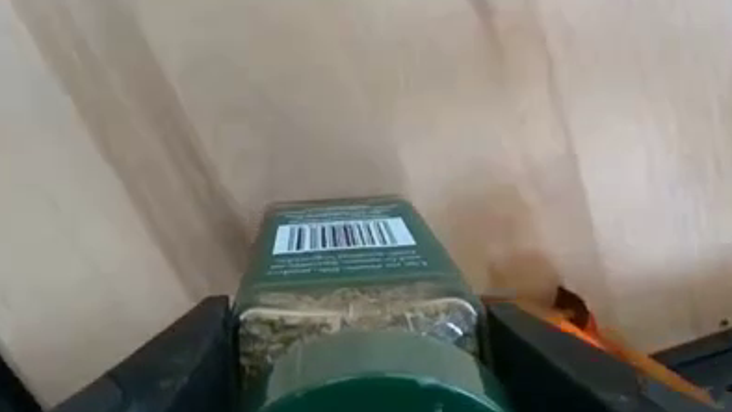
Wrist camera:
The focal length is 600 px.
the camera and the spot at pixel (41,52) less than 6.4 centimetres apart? no
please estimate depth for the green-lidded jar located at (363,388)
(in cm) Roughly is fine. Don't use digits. seven centimetres
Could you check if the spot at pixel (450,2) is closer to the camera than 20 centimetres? yes
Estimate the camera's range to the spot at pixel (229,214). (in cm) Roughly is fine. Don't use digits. seventeen centimetres
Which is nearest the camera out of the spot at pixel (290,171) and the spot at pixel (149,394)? the spot at pixel (149,394)
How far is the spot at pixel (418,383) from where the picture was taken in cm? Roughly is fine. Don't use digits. seven centimetres
